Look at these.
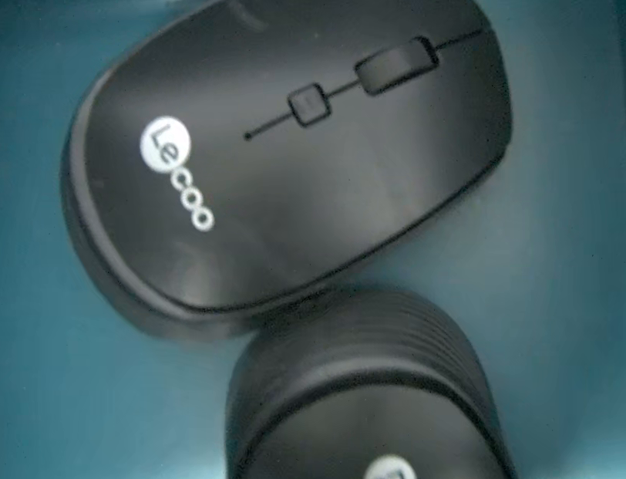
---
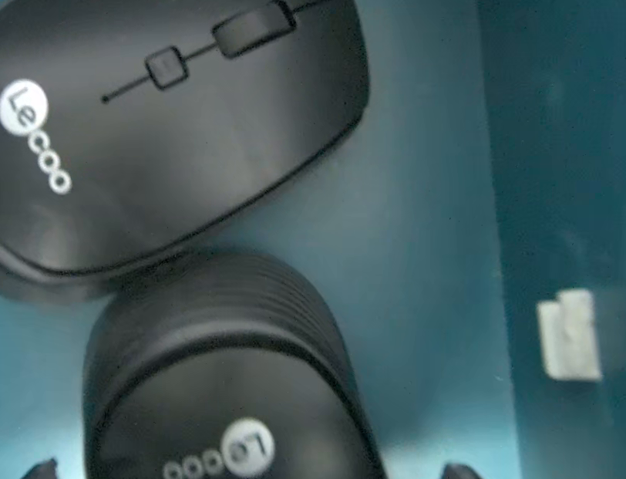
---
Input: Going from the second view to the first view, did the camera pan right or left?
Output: left
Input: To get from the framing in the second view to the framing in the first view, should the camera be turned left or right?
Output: left
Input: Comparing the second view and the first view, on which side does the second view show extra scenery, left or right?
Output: right
